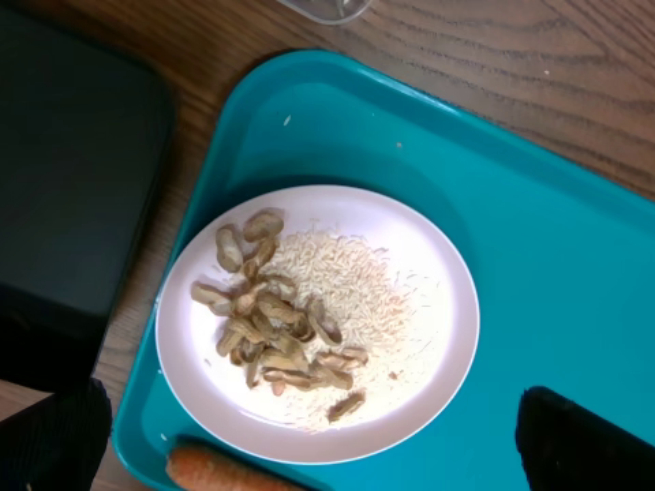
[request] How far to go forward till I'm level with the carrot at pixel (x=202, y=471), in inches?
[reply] Roughly 5.0 in.
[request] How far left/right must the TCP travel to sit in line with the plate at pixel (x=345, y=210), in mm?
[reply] Looks like 17 mm to the right.
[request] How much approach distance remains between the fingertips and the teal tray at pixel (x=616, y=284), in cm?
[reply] The teal tray at pixel (x=616, y=284): 16.7 cm.
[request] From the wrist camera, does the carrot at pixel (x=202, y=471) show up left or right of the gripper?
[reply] Hmm, left.
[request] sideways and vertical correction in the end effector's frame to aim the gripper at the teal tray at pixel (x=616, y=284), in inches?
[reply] Go 7.4 in to the right and 2.8 in down.
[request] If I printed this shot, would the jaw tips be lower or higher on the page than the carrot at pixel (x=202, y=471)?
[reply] The jaw tips are higher in the shot.
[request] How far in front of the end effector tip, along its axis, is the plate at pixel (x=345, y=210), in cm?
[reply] 15.9 cm more.
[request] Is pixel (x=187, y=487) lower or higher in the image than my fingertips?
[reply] In the image, pixel (x=187, y=487) appears lower than the fingertips.
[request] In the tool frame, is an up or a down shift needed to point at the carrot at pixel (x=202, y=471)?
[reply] In the gripper's own frame, the vertical direction toward the carrot at pixel (x=202, y=471) is down.
